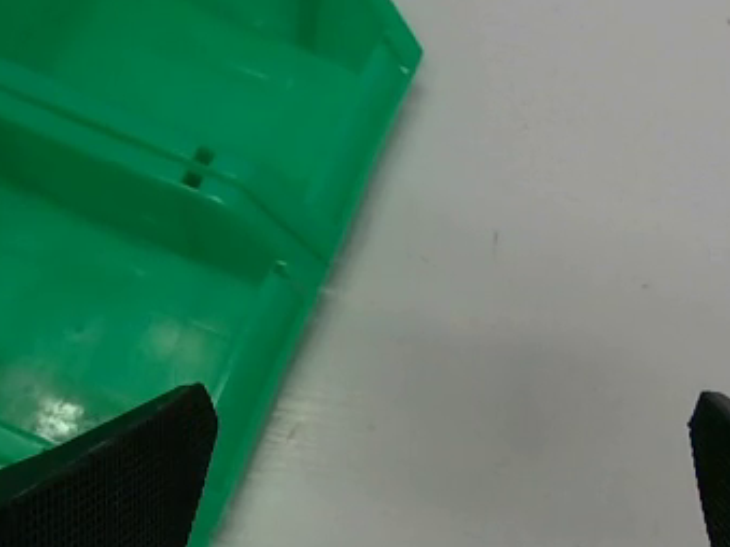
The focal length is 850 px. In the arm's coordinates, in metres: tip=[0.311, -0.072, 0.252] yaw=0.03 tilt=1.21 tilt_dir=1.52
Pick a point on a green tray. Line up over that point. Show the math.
Green tray: pixel (80, 197)
Where the gripper would land: (344, 511)
Error right in the picture ≈ -0.121 m
Error up in the picture ≈ 0.123 m
Picture right, in the arm's axes = (cos(yaw), sin(yaw)) = (cos(0.03), sin(0.03)) = (1.000, 0.030)
Picture up, in the arm's axes = (-sin(yaw), cos(yaw)) = (-0.030, 1.000)
Move = error right * picture right + error up * picture up = -0.121 * (1.000, 0.030) + 0.123 * (-0.030, 1.000) = (-0.125, 0.119) m
Goal = tip + move = (0.311, -0.072) + (-0.125, 0.119) = (0.186, 0.047) m
Distance to move = sqrt((-0.125)^2 + 0.119^2) = 0.173 m
Lined up before moving (within 0.02 m)? 0.173 >= 0.02, so no
